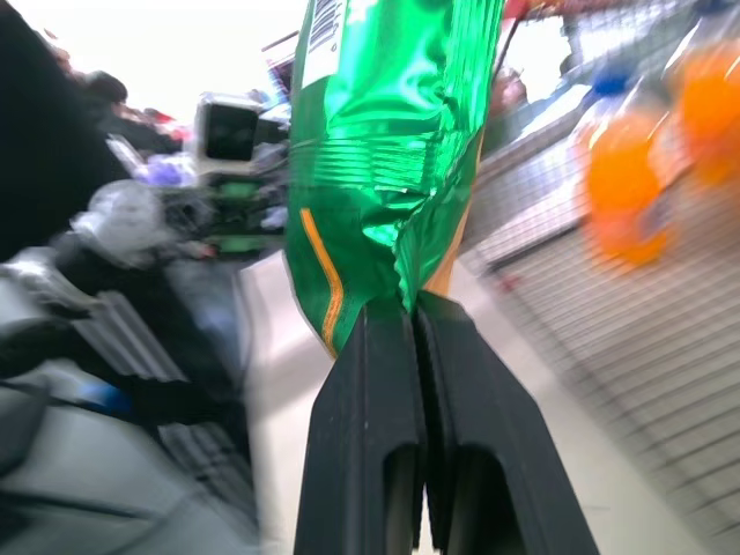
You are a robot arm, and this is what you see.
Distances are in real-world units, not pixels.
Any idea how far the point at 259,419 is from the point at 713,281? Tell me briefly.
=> roughly 39 centimeters
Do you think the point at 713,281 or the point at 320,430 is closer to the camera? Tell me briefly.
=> The point at 320,430, I think.
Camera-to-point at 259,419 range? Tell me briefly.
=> Roughly 42 centimeters from the viewpoint.
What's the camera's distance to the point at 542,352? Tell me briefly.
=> It's about 35 centimeters away.
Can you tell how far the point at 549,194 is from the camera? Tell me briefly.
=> The depth is 52 centimeters.
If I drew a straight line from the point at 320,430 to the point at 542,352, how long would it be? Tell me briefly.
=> It's about 32 centimeters.
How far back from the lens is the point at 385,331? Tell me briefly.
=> Its depth is about 8 centimeters.
